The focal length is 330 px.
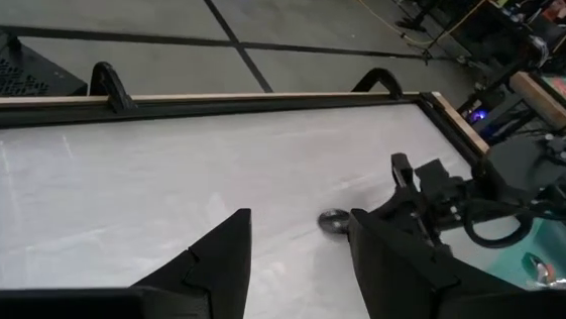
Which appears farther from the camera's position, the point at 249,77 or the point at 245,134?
the point at 249,77

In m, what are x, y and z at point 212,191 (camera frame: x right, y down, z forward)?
(-0.083, 0.037, 0.380)

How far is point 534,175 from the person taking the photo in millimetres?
357

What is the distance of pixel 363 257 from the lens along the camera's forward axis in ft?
0.30

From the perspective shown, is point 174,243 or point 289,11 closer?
point 174,243

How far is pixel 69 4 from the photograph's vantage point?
173.5cm

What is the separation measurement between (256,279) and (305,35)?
280.8cm

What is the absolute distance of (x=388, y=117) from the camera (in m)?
0.71

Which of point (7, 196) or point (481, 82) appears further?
point (481, 82)

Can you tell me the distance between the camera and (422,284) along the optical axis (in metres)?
0.06

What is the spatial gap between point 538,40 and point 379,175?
12.425 ft

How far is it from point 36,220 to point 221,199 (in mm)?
178

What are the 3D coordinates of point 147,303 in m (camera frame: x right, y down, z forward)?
(-0.015, 0.016, 0.035)

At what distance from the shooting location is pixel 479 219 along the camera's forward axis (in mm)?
402

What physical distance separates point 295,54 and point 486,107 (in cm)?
147.1

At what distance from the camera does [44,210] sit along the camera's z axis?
0.28 meters

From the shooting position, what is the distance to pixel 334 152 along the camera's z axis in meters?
0.54

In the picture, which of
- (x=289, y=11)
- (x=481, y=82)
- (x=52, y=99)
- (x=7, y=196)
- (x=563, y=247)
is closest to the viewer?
(x=7, y=196)

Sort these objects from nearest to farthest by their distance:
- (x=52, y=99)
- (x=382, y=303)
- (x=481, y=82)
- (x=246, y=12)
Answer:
1. (x=382, y=303)
2. (x=52, y=99)
3. (x=246, y=12)
4. (x=481, y=82)

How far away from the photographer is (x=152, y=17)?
2.01 m

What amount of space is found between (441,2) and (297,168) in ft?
16.35

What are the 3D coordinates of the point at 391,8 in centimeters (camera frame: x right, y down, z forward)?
(152.1, -211.1, 466.2)

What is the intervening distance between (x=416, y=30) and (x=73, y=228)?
498.5 centimetres
